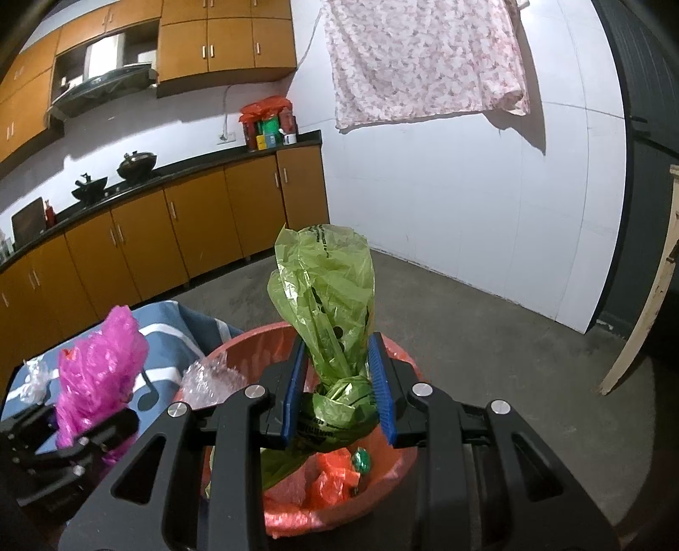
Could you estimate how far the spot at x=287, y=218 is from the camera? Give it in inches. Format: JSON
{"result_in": 73.0}
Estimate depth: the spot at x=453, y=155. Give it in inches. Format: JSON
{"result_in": 41.3}
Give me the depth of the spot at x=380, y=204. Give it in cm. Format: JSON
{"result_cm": 157.7}
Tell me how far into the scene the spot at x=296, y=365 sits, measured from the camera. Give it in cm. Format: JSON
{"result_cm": 9.1}
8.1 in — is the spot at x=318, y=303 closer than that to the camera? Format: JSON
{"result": true}
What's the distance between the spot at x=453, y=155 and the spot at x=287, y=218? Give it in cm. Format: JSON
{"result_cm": 122.9}
